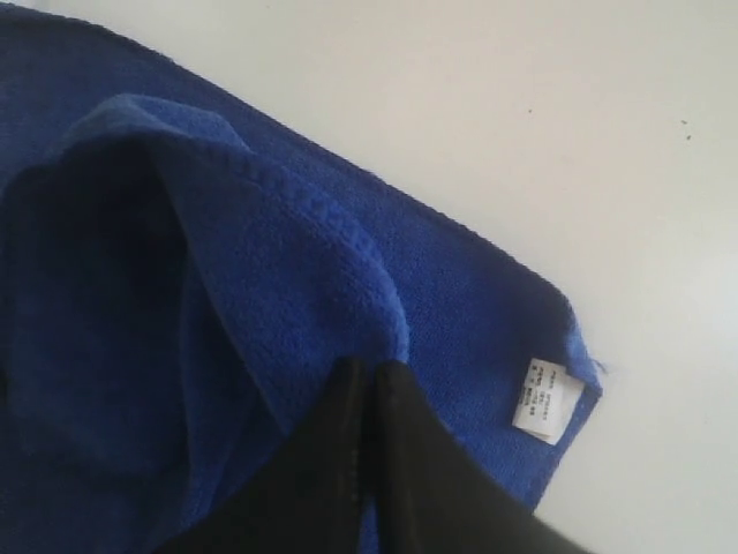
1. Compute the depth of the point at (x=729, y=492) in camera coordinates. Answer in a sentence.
The point at (x=729, y=492) sits about 19.9 centimeters away.
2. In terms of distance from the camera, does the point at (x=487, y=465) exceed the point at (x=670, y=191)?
No.
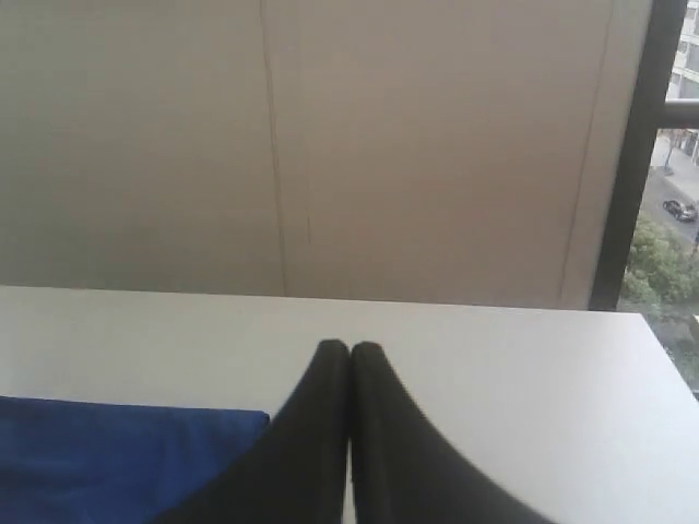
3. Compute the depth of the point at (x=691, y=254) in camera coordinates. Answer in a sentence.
The point at (x=691, y=254) sits about 189.8 centimeters away.
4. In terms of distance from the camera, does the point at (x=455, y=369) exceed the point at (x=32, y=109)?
No.
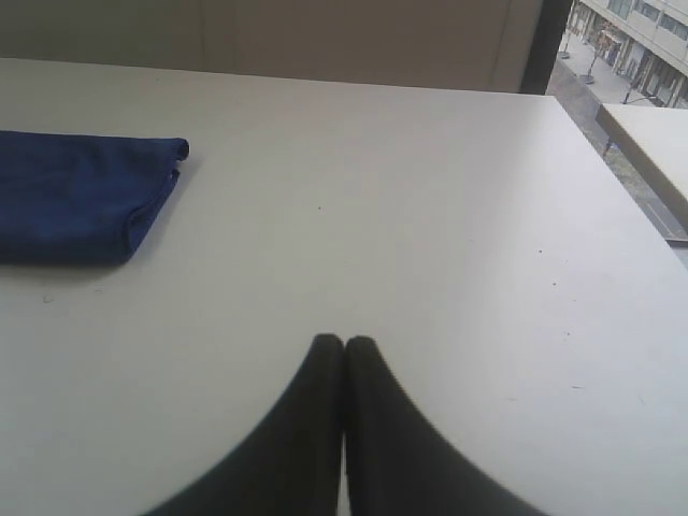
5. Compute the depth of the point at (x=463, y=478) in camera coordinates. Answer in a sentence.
The point at (x=463, y=478) sits about 6.8 centimeters away.
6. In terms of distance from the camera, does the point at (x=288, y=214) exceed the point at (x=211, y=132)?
No.
